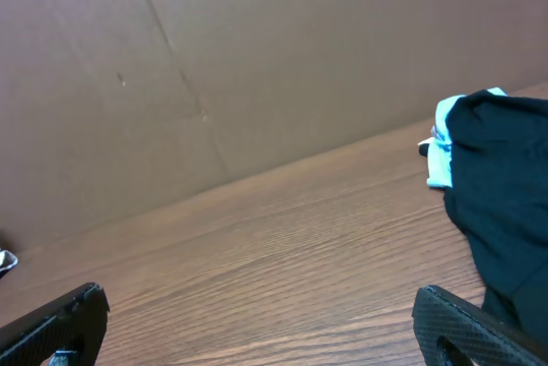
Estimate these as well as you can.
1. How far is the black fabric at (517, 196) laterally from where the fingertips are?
Right: 24.4 centimetres
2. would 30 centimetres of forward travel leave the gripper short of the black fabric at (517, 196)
No
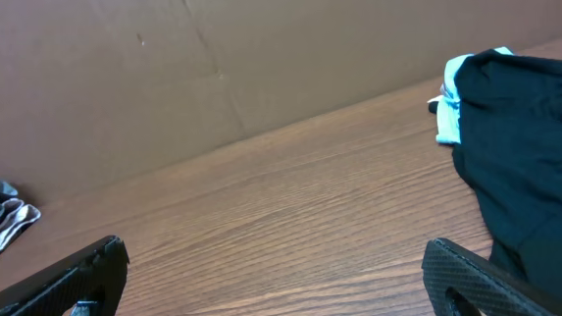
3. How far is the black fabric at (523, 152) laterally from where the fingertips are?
Right: 24.4 centimetres
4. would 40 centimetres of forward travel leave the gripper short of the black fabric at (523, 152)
No
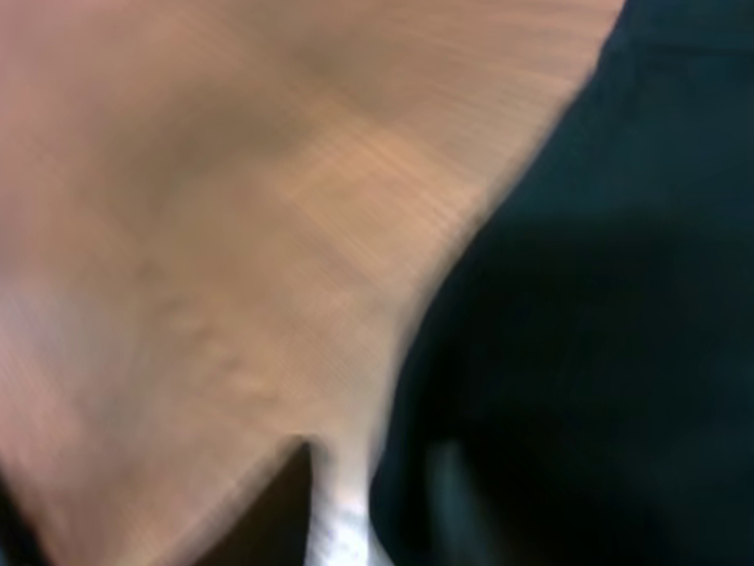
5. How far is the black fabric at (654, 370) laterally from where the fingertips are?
Right: 12.0 centimetres
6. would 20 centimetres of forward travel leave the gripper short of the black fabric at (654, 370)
No
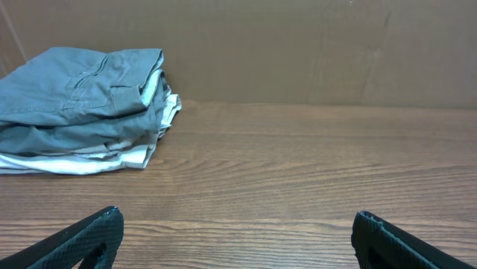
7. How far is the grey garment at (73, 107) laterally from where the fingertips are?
Left: 23.3 centimetres
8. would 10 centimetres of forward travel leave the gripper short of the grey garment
Yes
